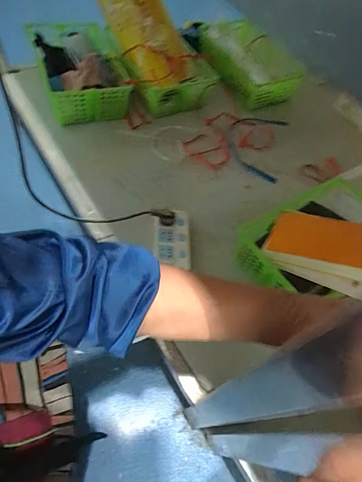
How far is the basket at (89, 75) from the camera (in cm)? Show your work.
Edge pixels: (26, 25), (126, 116)
Actual span ≈ 38.6 cm
Apparent span = √((126 − 26)² + (116 − 25)²) = 135 px
Focal length ≈ 310 px
Distance from the camera = focal length × actual span ÷ apparent span = 310 × 38.6 ÷ 135 = 88.6 cm
